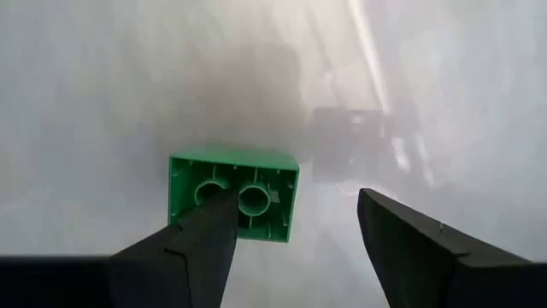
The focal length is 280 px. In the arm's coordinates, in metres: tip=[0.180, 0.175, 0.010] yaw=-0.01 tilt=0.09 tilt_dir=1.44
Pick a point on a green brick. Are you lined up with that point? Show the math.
Green brick: at (254, 200)
Spot straight below the gripper: (296, 186)
Error right in the picture ~ -0.018 m
Error up in the picture ~ 0.002 m
Picture right, in the arm's axes = (cos(yaw), sin(yaw)) = (cos(-0.01), sin(-0.01)) = (1.000, -0.010)
Picture up, in the arm's axes = (-sin(yaw), cos(yaw)) = (0.010, 1.000)
Move = error right * picture right + error up * picture up = -0.018 * (1.000, -0.010) + 0.002 * (0.010, 1.000) = (-0.018, 0.002) m
New position = tip + move = (0.180, 0.175) + (-0.018, 0.002) = (0.162, 0.177) m
Distance to move = sqrt((-0.018)**2 + 0.002**2) = 0.018 m
Lined up (within 0.02 m)? 0.018 < 0.02, so yes
